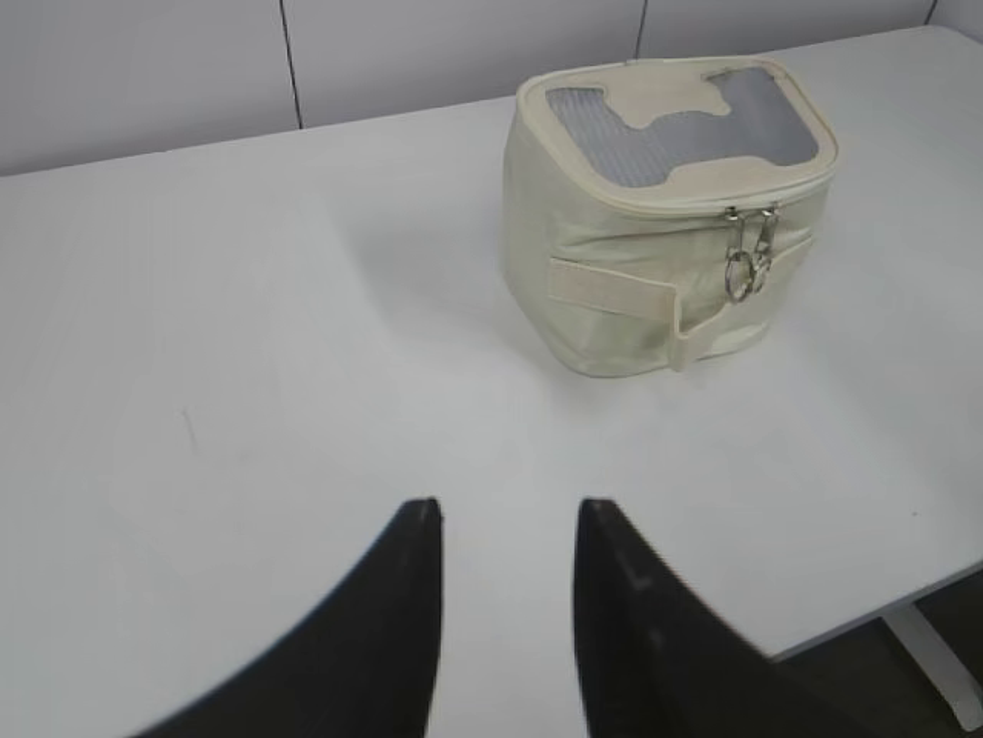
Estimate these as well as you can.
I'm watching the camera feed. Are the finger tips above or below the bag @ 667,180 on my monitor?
Below
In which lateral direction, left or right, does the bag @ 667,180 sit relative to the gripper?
Right
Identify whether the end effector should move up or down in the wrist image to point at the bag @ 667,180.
Up
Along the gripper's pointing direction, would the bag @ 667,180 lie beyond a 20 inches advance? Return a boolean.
False
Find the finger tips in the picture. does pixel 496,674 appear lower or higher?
Lower
